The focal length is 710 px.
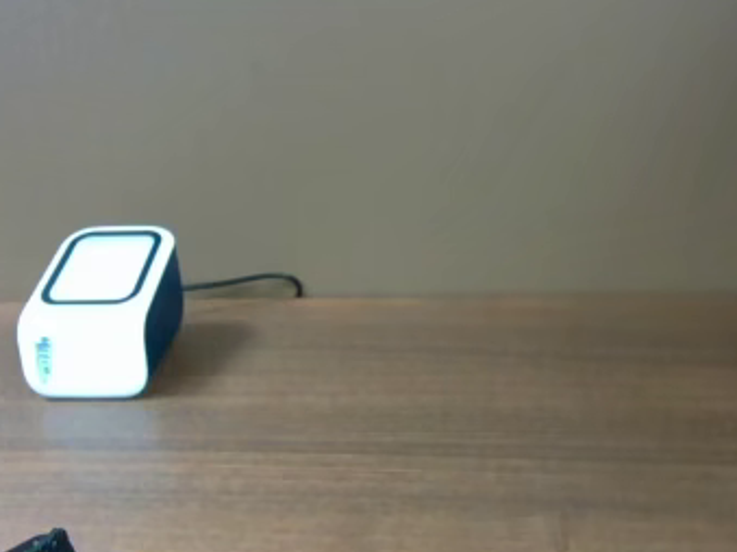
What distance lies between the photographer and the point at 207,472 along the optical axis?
416 mm

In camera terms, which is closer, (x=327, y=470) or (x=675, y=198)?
(x=327, y=470)

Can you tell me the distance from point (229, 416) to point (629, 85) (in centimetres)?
39.1

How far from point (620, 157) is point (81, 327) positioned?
0.43 m

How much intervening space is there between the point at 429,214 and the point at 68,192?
31.2cm

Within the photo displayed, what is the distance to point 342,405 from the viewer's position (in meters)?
0.47

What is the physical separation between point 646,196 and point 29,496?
1.641 feet

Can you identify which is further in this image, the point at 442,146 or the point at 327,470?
the point at 442,146

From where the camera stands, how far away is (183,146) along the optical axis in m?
0.60

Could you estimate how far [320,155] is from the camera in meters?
0.59

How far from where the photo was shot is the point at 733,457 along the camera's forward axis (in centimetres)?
39.6

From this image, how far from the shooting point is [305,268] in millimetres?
637

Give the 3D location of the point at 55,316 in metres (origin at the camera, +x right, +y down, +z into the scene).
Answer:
(-0.210, 0.028, 0.489)

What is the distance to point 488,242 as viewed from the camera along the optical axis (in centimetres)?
61.1

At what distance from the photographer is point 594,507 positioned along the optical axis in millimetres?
365

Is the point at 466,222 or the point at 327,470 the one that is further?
the point at 466,222

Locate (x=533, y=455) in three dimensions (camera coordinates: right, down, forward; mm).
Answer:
(99, 107, 410)

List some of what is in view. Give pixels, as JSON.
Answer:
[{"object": "black cable", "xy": [266, 277]}]
